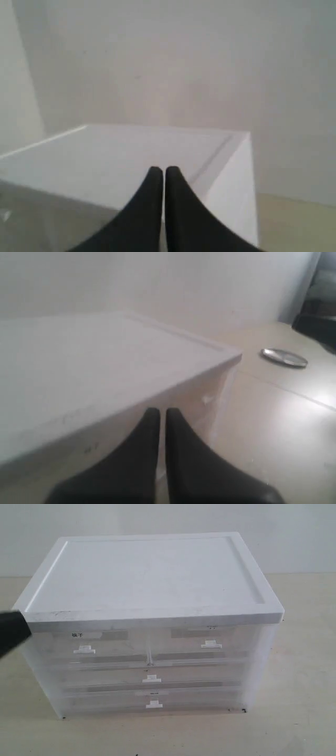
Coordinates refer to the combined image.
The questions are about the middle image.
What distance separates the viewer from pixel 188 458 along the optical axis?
0.071 meters

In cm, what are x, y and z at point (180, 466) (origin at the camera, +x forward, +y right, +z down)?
(6.7, 0.3, 2.6)

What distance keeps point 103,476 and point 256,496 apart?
0.113ft

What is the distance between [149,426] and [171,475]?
3.5cm

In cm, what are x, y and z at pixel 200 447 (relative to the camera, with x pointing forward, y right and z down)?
(7.9, 1.0, 2.5)

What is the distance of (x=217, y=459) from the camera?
0.231 feet

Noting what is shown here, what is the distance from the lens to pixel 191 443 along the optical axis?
0.081 meters

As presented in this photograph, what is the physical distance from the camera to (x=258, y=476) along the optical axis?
1.550ft

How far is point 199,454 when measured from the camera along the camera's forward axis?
0.074m

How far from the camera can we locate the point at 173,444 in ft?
0.270

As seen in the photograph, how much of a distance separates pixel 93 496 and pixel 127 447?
3.0 centimetres

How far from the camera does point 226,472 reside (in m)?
0.063

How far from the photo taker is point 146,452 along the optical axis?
0.076m

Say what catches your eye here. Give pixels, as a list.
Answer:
- flat silvery disc (284,356)

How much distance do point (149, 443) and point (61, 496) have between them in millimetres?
34
